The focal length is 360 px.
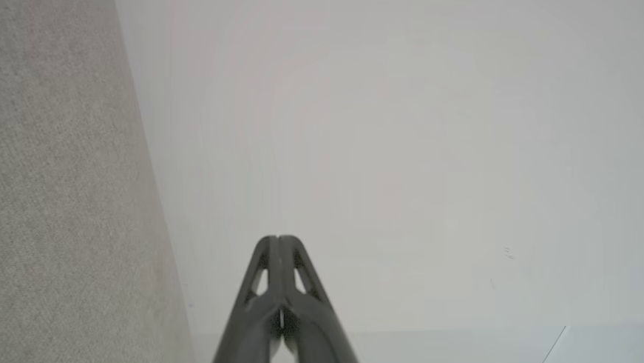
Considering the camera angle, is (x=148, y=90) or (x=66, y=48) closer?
(x=66, y=48)

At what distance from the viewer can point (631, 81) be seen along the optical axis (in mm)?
543

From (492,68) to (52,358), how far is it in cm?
56.1

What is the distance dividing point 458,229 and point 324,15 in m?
0.416

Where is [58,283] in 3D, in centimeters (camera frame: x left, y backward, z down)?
(16.2, -20.4, 6.3)

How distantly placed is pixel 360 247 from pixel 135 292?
1.450 feet

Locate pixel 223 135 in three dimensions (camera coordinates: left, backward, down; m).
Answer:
(0.155, -0.562, -0.074)

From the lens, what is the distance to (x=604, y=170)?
0.610 m

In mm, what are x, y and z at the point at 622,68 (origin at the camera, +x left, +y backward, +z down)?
(-409, -532, -154)

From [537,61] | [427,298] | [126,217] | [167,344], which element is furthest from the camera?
[427,298]

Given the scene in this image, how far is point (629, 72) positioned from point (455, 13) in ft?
0.876

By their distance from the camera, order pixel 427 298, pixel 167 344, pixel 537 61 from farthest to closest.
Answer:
pixel 427 298
pixel 537 61
pixel 167 344

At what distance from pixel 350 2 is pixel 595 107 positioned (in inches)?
14.92

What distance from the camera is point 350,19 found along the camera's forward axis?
0.496 metres

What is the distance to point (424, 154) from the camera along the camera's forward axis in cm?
59.0

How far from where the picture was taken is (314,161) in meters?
0.592

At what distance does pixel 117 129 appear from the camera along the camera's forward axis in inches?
11.64

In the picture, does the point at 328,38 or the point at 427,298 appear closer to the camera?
the point at 328,38

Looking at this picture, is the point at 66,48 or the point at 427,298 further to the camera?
the point at 427,298

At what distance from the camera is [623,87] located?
0.545 m

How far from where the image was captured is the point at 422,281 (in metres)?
0.731

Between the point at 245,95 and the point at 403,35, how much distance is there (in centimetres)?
23.4

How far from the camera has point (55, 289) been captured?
0.202 m
